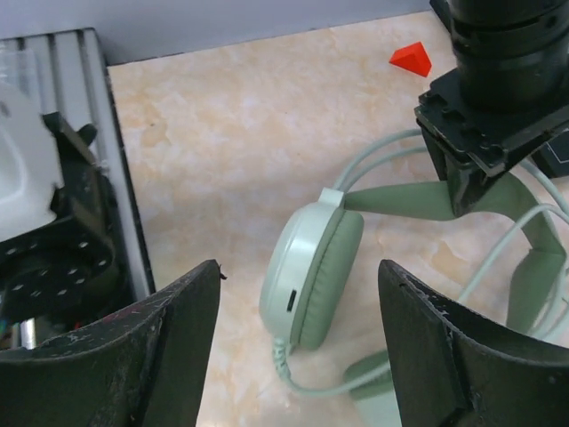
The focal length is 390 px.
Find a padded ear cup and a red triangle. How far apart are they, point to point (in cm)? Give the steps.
Padded ear cup: pixel (333, 257), depth ≈ 23.3 cm
Red triangle: pixel (410, 58), depth ≈ 45.0 cm
Offset in the image plane ≈ 23.5 cm
Depth offset = 45.0 - 23.3 = 21.7 cm
Straight-line distance = √(offset in the image plane² + depth offset²) = √(23.5² + 21.7²) = 32.0 cm
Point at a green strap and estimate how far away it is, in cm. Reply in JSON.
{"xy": [412, 200], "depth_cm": 28.1}
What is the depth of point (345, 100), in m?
0.424
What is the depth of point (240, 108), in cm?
40.5
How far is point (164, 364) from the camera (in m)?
0.090
